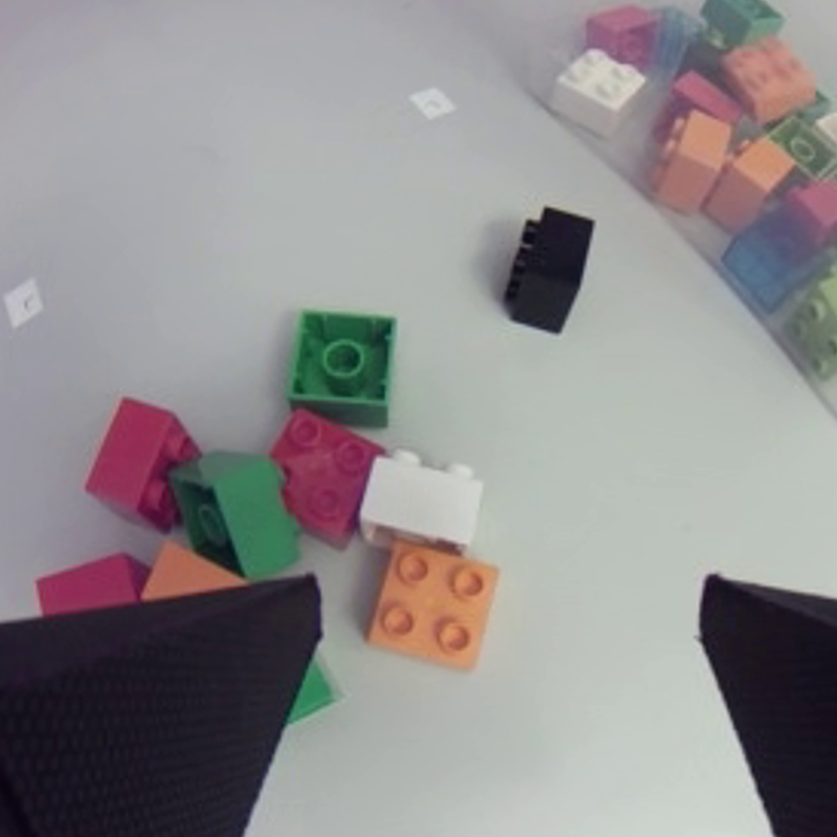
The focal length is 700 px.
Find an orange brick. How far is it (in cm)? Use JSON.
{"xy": [435, 600], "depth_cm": 19.1}
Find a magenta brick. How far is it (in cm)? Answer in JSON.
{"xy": [142, 447], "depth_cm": 18.2}
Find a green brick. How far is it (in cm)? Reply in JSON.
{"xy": [340, 361], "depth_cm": 22.3}
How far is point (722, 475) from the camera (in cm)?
24.4
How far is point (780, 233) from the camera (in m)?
0.234
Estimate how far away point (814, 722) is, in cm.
6.8
